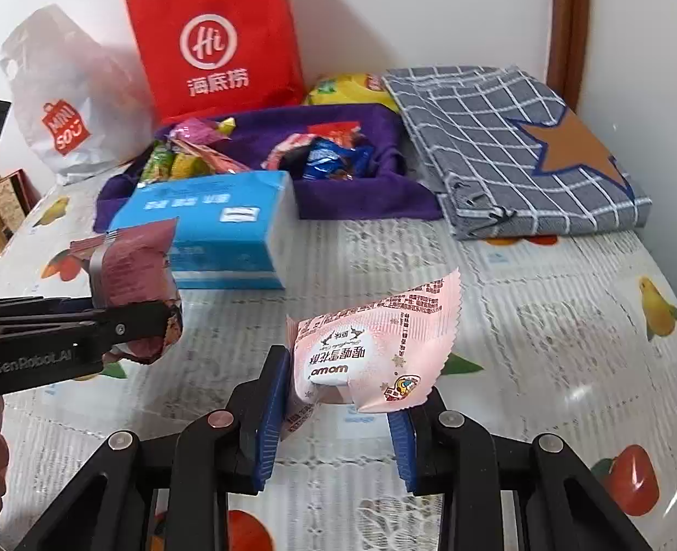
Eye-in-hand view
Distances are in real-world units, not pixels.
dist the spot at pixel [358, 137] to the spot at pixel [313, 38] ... 27.5cm
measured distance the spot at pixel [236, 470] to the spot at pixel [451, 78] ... 52.6cm
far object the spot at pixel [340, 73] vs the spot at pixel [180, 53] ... the spot at pixel [340, 73]
